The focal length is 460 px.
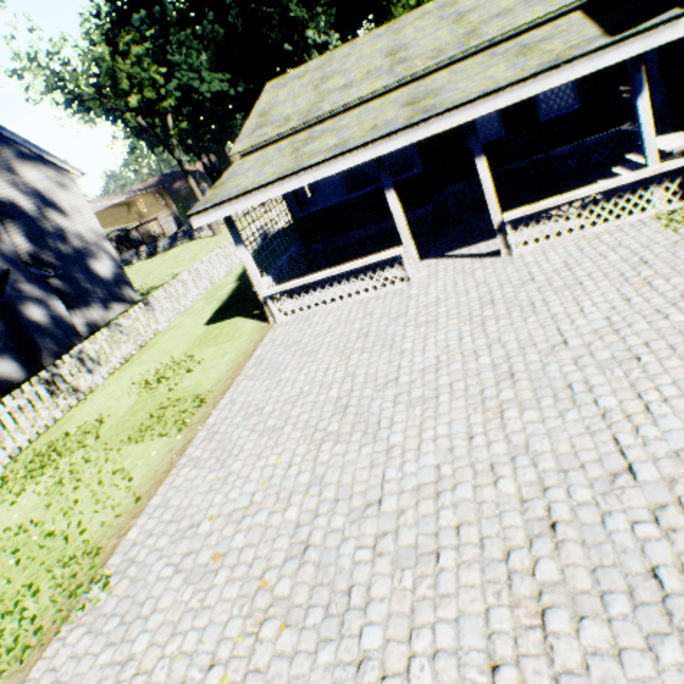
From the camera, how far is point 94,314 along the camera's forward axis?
2139 centimetres

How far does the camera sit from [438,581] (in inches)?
172

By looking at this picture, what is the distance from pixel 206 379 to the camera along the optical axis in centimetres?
1061

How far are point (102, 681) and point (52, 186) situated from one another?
22118mm

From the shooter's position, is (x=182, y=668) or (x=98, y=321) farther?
(x=98, y=321)

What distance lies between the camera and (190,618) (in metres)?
5.00

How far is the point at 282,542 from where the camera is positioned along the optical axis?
5.44m

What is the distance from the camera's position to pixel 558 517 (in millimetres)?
4459

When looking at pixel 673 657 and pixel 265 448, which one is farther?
pixel 265 448

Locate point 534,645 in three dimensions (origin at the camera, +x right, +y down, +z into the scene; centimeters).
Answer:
(139, 218, 366)

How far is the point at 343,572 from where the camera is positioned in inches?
189

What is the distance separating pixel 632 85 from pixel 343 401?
795 centimetres

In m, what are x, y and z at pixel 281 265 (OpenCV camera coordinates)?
(-1.81, -2.31, 13.39)

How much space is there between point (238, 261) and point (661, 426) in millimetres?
19790

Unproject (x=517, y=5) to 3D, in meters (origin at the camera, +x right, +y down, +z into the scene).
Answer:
(4.72, -9.10, 11.74)

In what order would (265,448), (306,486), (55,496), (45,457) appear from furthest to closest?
(45,457) > (55,496) > (265,448) > (306,486)

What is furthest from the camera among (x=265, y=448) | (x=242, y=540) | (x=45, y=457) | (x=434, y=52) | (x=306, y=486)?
(x=434, y=52)

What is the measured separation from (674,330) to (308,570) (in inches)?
211

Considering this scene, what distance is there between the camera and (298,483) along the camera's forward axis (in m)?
6.22

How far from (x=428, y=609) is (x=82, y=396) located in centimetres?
1156

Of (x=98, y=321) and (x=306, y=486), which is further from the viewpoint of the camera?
(x=98, y=321)

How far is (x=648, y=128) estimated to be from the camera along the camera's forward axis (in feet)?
28.5

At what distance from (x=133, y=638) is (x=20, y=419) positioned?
8.13 metres
